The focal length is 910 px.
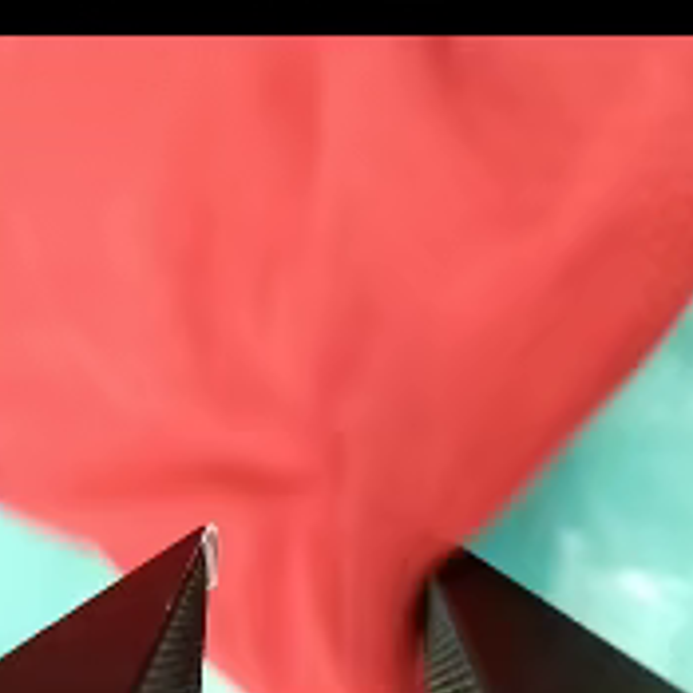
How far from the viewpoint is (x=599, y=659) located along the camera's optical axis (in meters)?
0.117

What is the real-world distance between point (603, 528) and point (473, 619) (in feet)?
0.453

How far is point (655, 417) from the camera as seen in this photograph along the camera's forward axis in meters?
0.263

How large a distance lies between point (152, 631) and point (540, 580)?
0.173 m

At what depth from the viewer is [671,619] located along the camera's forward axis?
0.260m

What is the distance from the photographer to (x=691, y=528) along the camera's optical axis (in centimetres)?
25.9

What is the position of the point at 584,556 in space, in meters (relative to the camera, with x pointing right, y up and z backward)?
(0.069, -0.061, -0.267)

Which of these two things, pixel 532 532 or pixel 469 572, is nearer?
pixel 469 572

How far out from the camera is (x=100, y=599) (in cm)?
12.8

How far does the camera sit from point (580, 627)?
12.8 cm

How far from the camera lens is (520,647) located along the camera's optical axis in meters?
0.123

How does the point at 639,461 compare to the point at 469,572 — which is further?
the point at 639,461

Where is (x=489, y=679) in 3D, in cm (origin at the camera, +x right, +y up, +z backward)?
(2.1, -4.9, -13.2)

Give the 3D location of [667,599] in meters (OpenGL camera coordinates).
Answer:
(0.090, -0.072, -0.260)

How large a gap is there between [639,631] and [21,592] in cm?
19.7

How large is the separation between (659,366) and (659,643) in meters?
0.078

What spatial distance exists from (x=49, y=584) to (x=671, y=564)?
0.194 metres

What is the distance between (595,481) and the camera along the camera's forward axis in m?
0.268

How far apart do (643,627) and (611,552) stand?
0.023 metres

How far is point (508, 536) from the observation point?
0.900ft
